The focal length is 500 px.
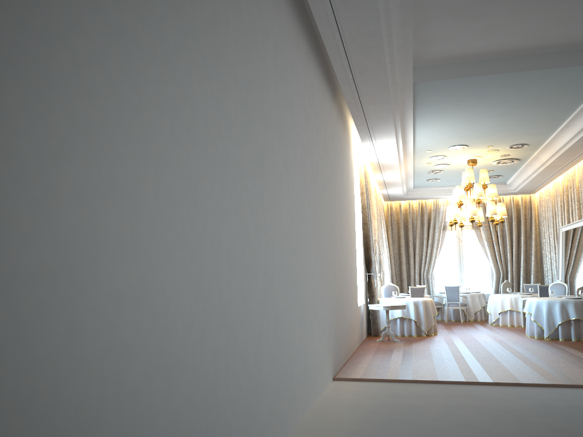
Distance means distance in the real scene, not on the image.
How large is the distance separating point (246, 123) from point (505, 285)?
13.8 meters

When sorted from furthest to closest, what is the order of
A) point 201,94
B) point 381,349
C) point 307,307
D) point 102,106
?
point 381,349, point 307,307, point 201,94, point 102,106

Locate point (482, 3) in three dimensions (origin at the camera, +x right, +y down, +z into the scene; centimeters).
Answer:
(228, -257, 604)

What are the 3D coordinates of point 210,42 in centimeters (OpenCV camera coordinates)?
(-48, -105, 301)

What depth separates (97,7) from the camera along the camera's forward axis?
1.90 m

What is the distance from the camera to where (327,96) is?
291 inches

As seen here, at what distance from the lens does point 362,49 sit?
6.08 metres

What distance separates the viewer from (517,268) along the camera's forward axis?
1672 cm

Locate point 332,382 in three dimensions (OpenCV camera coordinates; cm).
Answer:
(54, 217, 666)

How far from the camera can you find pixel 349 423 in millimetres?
4763

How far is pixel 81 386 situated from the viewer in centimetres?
172

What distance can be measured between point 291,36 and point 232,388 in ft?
11.9

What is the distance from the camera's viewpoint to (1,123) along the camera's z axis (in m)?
1.43

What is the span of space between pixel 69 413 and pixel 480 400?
499cm

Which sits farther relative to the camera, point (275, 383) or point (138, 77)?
point (275, 383)

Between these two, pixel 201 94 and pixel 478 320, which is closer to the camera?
pixel 201 94

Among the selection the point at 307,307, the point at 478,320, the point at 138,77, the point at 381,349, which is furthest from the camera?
the point at 478,320

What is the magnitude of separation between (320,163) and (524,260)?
12.6 m

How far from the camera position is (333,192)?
7.64 m

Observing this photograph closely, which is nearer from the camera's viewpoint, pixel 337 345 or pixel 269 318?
pixel 269 318

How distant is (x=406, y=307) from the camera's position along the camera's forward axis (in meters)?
11.6

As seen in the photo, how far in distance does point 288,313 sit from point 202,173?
2.13 m

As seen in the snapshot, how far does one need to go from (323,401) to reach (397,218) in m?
13.0
